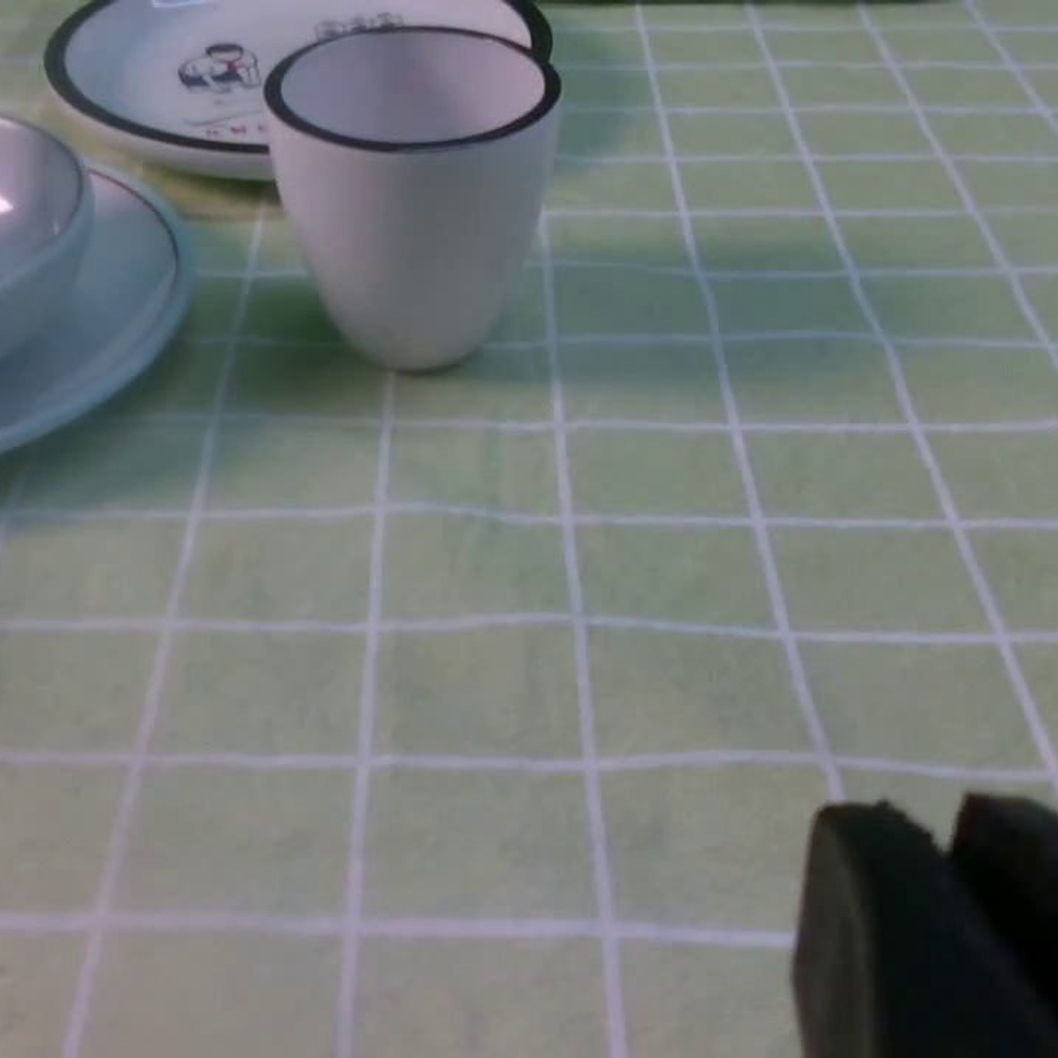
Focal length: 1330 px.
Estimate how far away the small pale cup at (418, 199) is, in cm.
35.2
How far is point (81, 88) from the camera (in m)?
0.48
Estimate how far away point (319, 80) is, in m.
0.36
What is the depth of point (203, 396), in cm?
37.8
